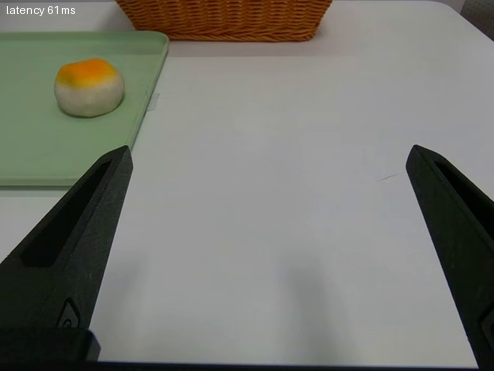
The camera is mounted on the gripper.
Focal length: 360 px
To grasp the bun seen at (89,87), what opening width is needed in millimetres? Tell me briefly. Around 61 mm, I'd say.
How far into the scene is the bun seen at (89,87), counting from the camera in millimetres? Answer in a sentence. It's roughly 314 mm from the lens.
